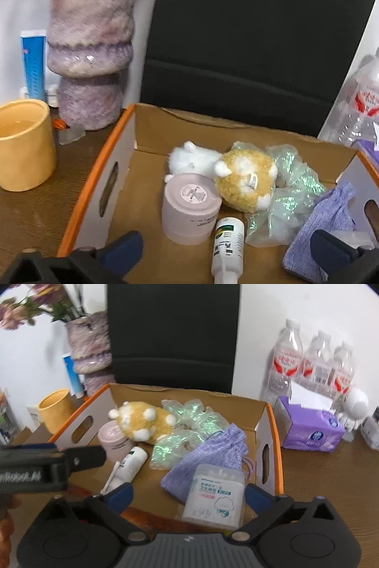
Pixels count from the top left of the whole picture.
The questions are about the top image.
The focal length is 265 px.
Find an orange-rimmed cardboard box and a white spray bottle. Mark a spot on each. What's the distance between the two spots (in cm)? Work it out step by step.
Orange-rimmed cardboard box: at (89, 199), depth ~ 18.8 cm
White spray bottle: at (226, 252), depth ~ 23.0 cm
Difference across the image ~ 12.0 cm
Depth difference = 23.0 - 18.8 = 4.2 cm
Straight-line distance = sqrt(difference across the image**2 + depth difference**2) = sqrt(12.0**2 + 4.2**2) = 12.7 cm
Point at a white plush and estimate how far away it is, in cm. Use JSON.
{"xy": [194, 157], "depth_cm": 28.3}
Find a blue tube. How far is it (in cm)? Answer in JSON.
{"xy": [33, 65], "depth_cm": 29.8}
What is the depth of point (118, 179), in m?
0.271
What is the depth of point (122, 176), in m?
0.289
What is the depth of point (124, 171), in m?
0.296
